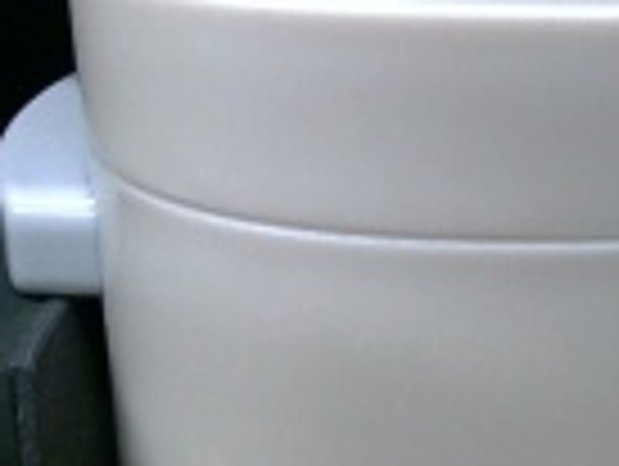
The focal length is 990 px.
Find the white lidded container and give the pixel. [485, 296]
